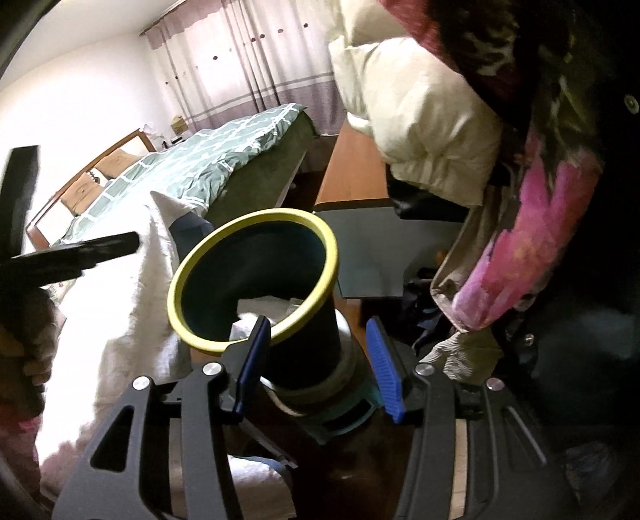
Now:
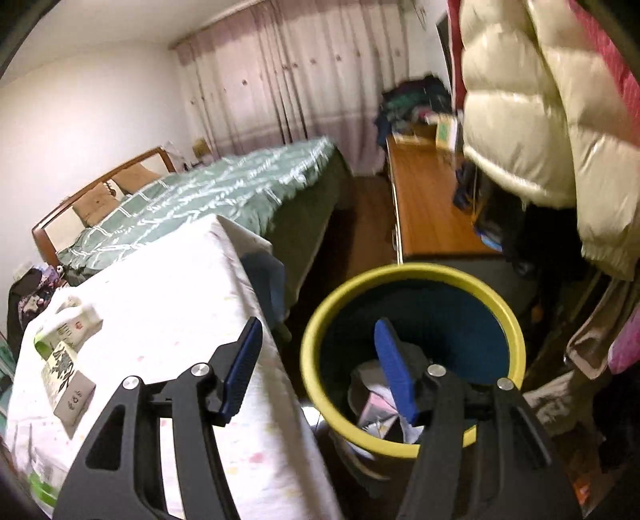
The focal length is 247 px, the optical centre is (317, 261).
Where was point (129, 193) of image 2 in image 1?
[112, 177]
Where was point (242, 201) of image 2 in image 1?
[198, 172]
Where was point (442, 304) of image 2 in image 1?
[297, 241]
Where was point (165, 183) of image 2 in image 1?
[144, 163]
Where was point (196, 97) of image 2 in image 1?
[169, 78]
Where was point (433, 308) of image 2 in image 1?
[292, 246]
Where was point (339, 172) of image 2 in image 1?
[305, 134]
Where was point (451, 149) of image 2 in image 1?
hidden
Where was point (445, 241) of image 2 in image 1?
[356, 190]
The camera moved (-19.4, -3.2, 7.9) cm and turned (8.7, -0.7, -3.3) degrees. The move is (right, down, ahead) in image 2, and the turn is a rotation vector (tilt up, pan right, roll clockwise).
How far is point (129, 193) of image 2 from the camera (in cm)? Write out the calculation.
In image 1: (112, 177)
Lens distortion: too large to triangulate
Depth ~ 190.4 cm
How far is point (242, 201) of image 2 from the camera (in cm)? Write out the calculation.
In image 1: (198, 172)
Lens distortion: too large to triangulate
Depth ~ 92.6 cm
